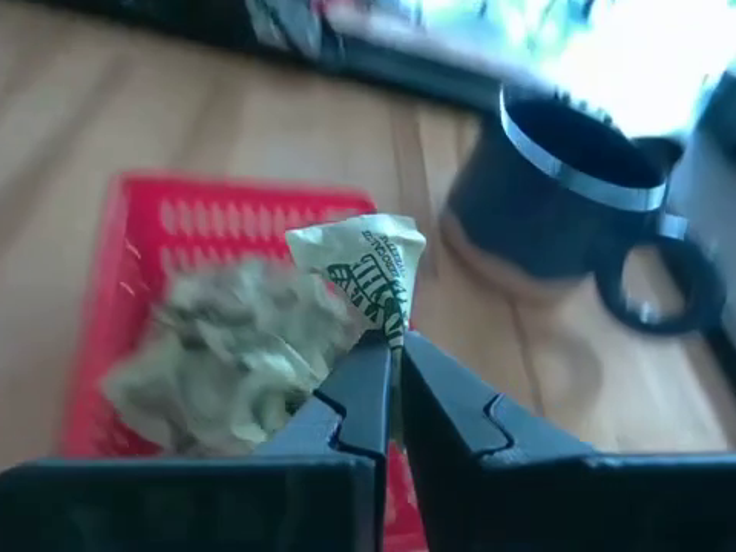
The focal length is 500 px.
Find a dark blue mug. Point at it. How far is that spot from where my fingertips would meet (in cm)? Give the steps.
Where the fingertips would meet: at (403, 359), depth ≈ 10.9 cm
Dark blue mug: at (558, 193), depth ≈ 24.7 cm
Forward = object depth - fingertip depth = 24.7 - 10.9 = 13.8 cm
Right of the fingertips ≈ 9.0 cm
Down from the fingertips ≈ -5.8 cm
Total distance = √(forward² + right² + down²) = √(13.8² + 9.0² + (-5.8)²) = 17.5 cm
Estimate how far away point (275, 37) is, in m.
0.396
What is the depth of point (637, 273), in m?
0.353
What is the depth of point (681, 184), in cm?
233.8
